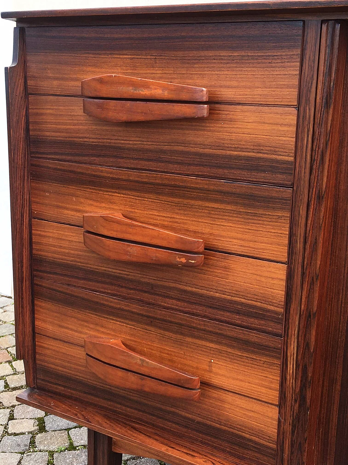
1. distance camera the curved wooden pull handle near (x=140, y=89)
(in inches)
49.3
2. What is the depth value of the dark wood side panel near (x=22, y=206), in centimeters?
146.0
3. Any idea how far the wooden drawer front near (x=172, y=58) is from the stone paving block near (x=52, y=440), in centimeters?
109.7
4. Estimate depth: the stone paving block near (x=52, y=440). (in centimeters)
195.3
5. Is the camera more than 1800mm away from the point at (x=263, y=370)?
No
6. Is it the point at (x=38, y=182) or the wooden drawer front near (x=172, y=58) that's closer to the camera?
wooden drawer front near (x=172, y=58)
